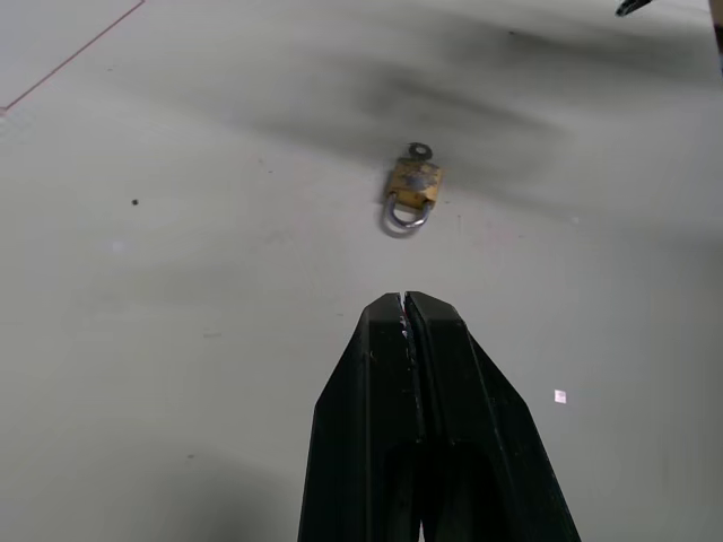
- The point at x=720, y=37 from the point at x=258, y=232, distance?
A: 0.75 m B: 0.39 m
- B
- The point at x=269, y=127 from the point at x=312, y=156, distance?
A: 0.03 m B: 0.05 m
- A
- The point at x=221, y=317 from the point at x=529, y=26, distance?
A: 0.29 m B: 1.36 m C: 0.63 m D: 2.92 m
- A
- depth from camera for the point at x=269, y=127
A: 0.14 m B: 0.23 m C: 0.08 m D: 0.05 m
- B
